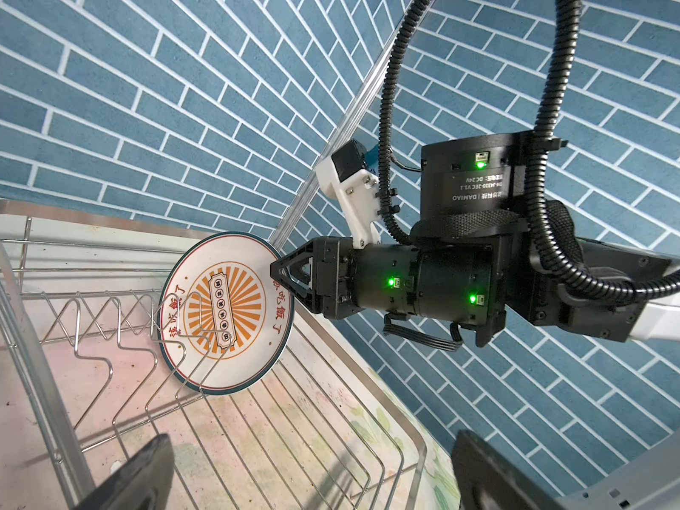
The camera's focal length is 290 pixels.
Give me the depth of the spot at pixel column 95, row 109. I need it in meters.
Approx. 0.415 m.

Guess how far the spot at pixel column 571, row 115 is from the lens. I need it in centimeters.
Approx. 63.9 cm.

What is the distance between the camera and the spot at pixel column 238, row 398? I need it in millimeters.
Approx. 355 mm.

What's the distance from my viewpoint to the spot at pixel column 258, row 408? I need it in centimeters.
Approx. 36.4 cm.

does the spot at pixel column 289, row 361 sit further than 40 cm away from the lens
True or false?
True.

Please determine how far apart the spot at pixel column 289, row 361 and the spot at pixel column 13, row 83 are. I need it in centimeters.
Approx. 52.1 cm.

